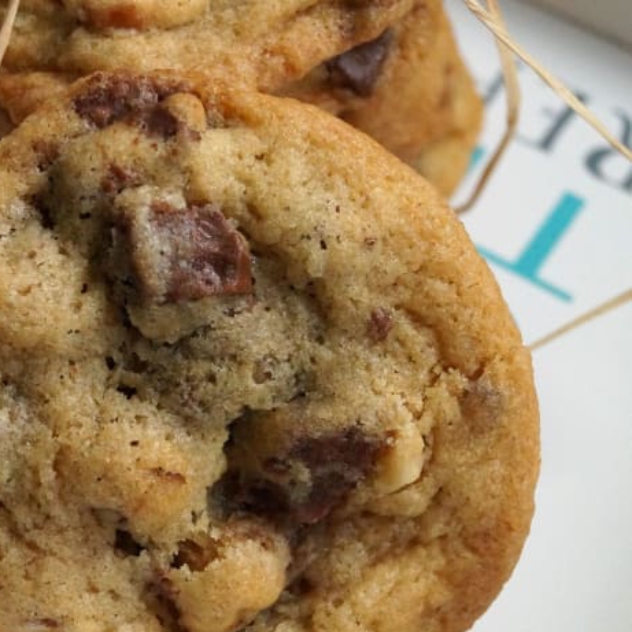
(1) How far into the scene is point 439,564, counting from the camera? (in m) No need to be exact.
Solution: 0.21
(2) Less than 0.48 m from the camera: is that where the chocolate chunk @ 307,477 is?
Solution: yep
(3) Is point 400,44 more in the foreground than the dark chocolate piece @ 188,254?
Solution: nope
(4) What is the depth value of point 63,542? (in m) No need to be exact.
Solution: 0.21
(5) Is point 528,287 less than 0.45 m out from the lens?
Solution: yep
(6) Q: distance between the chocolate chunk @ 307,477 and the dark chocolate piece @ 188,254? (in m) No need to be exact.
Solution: 0.03
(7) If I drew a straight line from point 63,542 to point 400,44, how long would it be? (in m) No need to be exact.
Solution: 0.08
